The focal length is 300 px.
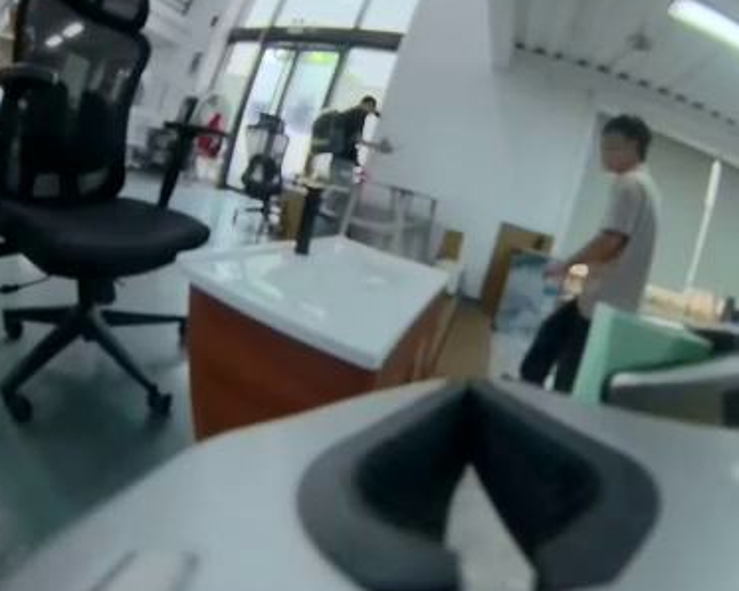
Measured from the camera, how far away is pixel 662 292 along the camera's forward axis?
7.810 feet

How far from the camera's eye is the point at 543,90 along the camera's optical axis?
2.253m

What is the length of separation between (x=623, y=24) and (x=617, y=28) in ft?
0.275

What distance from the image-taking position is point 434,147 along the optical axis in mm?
2851

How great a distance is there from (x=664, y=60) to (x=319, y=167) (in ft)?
13.058

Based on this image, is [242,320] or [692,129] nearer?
[242,320]

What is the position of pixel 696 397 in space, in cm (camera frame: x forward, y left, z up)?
(7.0, -11.6, -4.8)

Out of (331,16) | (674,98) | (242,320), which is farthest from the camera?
(331,16)

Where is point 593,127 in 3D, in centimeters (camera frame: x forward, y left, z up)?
(217.1, -226.0, 171.5)

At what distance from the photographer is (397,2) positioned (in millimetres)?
2758

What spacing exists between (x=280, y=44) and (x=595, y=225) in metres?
4.918

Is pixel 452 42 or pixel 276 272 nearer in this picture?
pixel 276 272

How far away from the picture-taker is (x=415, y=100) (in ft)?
9.121

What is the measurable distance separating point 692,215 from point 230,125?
6.333 meters

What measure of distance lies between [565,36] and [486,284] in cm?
268.3

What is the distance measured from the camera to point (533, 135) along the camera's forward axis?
244.2 centimetres

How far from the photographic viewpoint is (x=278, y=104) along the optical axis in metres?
3.719

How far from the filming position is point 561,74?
2116 mm

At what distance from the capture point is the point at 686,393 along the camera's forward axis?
0.073m

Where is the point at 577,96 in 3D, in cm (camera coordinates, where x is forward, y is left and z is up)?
(213.1, -208.0, 206.7)

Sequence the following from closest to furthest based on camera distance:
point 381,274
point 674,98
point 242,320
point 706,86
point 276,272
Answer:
point 242,320 < point 276,272 < point 381,274 < point 706,86 < point 674,98

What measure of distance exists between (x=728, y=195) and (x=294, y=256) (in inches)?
177.76

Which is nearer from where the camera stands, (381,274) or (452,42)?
(381,274)
